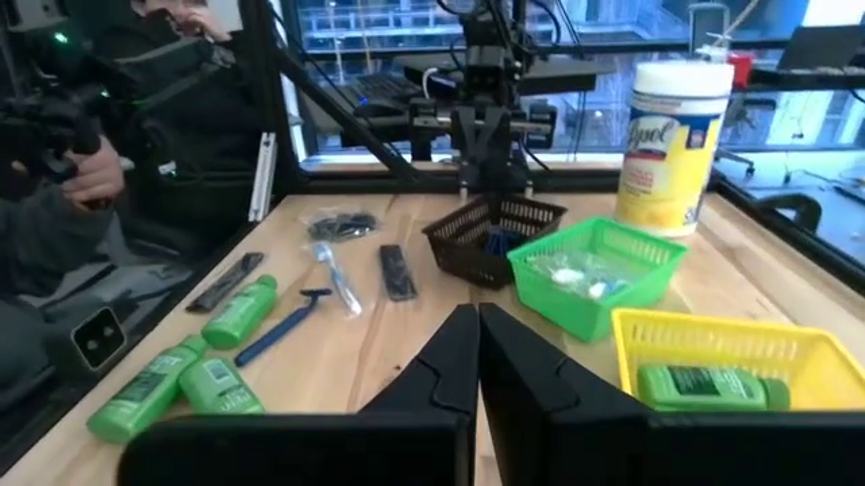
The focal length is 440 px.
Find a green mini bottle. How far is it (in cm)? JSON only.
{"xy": [677, 389], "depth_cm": 31.5}
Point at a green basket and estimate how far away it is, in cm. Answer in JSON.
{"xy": [599, 236], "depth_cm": 51.0}
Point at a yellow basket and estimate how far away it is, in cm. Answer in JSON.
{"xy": [798, 355], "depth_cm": 32.5}
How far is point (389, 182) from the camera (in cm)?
76.8
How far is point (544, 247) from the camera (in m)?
0.460
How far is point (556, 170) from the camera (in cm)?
79.0
